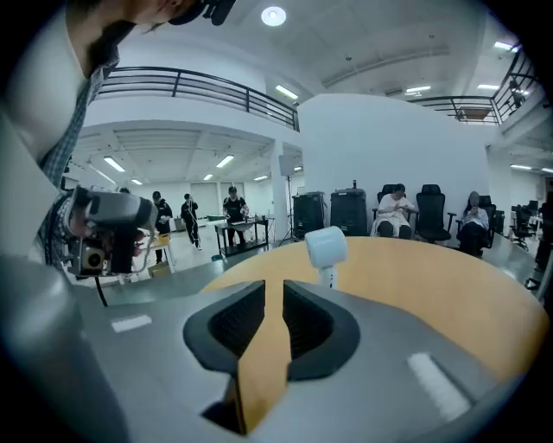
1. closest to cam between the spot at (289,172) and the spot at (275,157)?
spot at (289,172)
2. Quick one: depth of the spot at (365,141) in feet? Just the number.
5.9
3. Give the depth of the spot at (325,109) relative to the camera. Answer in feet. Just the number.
7.2
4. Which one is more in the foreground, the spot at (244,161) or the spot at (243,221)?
spot at (243,221)
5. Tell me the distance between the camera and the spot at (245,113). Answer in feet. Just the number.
6.3
